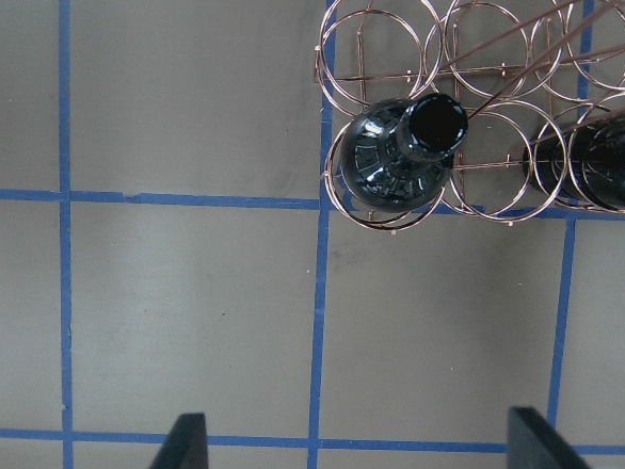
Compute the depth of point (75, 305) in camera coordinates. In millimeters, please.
Approx. 476 mm.
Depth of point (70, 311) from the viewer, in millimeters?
Approx. 477 mm.
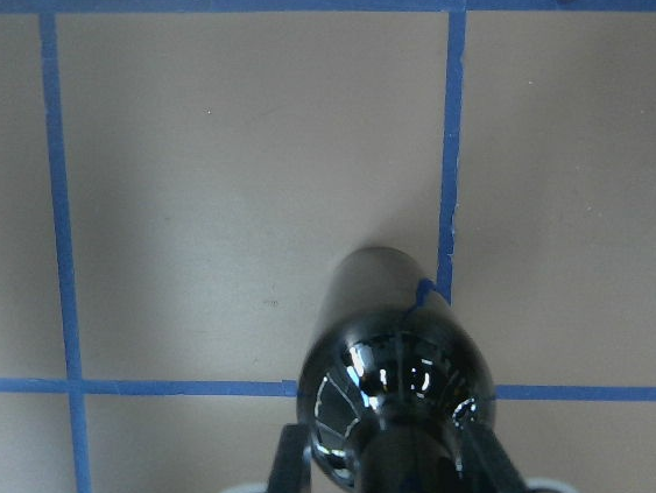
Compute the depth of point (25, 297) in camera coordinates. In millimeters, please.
Approx. 354 mm.
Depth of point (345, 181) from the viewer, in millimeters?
Approx. 329 mm.
